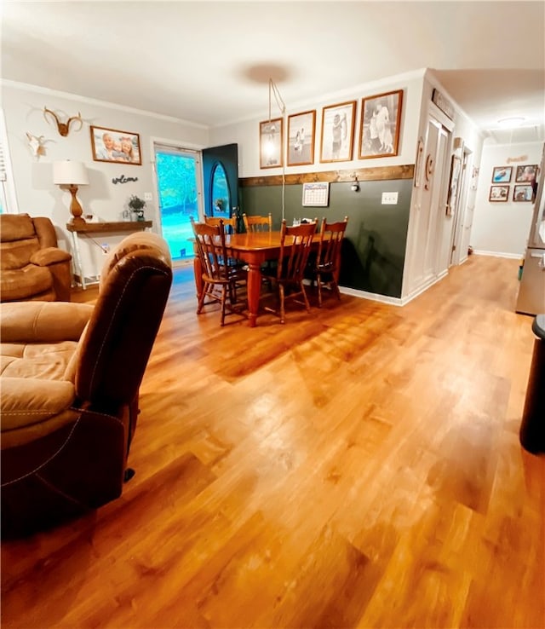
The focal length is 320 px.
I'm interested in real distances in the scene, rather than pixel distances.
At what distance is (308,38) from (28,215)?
3407 millimetres

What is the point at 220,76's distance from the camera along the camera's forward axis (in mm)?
3408

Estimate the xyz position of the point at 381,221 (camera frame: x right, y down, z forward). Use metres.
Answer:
(1.26, -1.08, 3.75)

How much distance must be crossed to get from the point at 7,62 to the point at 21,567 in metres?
4.34

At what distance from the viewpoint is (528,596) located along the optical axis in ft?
3.20

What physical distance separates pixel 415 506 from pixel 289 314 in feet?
7.49

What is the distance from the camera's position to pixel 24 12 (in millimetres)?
2322

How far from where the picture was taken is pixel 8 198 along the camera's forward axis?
386 centimetres

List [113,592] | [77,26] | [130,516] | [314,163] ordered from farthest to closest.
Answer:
[314,163] → [77,26] → [130,516] → [113,592]

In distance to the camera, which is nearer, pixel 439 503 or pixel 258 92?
pixel 439 503

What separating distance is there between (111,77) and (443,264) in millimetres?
5116

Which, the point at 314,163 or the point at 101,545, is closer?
the point at 101,545

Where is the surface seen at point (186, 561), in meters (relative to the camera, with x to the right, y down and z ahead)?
(-0.29, 0.81, 1.07)

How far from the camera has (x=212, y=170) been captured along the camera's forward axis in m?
5.56

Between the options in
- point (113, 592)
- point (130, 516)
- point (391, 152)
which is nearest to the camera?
point (113, 592)

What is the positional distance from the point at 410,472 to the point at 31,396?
148cm

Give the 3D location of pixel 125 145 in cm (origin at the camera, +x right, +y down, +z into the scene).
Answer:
(-213, -245, 468)

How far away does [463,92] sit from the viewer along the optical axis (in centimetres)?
380

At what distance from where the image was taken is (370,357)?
2.47 m

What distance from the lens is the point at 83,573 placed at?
102 cm

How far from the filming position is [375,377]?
86.4 inches

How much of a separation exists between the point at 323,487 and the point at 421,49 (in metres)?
3.46

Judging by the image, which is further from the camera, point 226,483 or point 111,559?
point 226,483
